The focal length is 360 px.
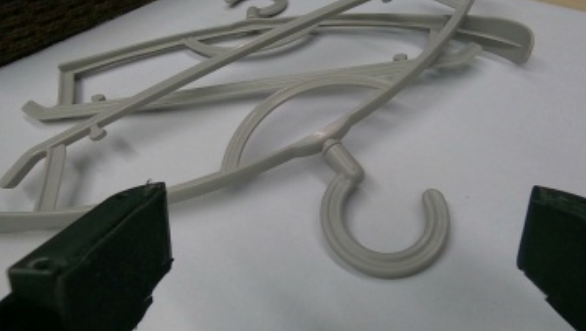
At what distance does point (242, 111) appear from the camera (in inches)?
10.35

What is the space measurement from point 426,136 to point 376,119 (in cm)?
3.5

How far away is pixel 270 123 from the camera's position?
9.91 inches

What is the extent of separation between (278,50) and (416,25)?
117 millimetres

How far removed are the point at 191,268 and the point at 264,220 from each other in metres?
0.045

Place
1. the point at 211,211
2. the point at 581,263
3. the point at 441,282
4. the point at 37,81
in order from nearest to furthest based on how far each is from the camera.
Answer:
the point at 581,263, the point at 441,282, the point at 211,211, the point at 37,81

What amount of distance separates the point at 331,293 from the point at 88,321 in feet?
0.409

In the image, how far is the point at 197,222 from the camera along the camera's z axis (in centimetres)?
20.3

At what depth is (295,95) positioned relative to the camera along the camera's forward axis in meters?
0.262

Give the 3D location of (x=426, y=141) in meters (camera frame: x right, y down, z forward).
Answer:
(0.085, -0.015, 0.225)

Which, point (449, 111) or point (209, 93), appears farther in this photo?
point (209, 93)

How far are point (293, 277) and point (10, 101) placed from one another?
0.933ft

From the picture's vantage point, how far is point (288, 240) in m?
0.189

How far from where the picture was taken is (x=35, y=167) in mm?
248

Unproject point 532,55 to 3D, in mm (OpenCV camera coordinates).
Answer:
(187, -86, 273)

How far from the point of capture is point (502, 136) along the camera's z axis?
22.1 cm

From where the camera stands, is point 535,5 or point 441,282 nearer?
point 441,282

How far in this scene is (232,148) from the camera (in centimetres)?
22.6

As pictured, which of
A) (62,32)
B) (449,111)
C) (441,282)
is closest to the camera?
(441,282)

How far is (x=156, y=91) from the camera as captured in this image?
25.8cm

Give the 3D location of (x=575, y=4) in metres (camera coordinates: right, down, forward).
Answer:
(0.288, -0.165, 0.353)

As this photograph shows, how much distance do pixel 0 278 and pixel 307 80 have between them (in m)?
0.216

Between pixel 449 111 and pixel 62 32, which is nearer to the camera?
pixel 449 111
